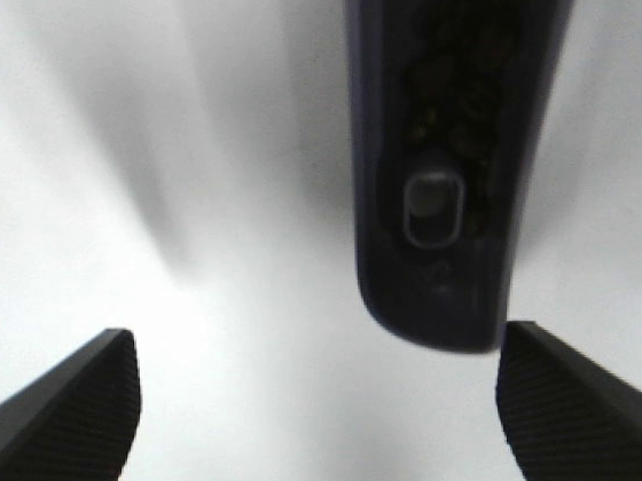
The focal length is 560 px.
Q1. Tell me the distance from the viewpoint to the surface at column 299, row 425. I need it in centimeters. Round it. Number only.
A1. 22

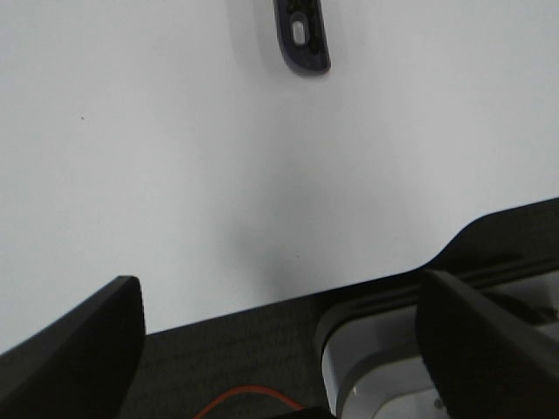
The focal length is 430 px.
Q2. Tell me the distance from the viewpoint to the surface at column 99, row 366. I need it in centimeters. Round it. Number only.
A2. 9

